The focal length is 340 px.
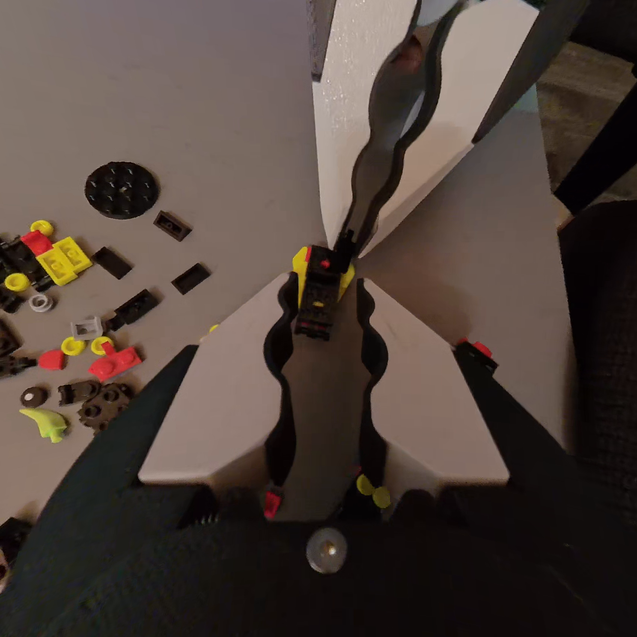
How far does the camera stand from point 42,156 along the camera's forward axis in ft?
0.579

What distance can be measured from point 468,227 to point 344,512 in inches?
6.56

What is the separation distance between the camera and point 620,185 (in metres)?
1.233

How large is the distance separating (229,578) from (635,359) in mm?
191

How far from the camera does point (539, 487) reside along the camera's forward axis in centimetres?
6.1

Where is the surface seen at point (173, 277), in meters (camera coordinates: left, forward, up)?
(0.068, 0.167, 0.020)

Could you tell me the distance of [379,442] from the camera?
0.233 feet

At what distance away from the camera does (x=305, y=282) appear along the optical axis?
0.534 feet

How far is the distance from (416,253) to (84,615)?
7.24 inches

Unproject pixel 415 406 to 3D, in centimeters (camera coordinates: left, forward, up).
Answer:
(-2.2, 7.7, -2.0)

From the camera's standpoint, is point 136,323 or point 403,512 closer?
point 403,512

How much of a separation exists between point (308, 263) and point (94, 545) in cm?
12.5

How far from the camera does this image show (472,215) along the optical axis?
8.04 inches

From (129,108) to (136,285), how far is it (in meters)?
0.106

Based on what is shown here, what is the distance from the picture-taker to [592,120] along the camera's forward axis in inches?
52.12

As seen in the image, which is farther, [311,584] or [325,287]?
[325,287]

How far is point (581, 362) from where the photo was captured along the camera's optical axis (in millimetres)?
185

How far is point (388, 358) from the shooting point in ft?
0.302

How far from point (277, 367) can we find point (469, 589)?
0.058m

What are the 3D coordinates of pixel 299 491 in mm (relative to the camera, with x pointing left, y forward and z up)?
(7, 146, -73)
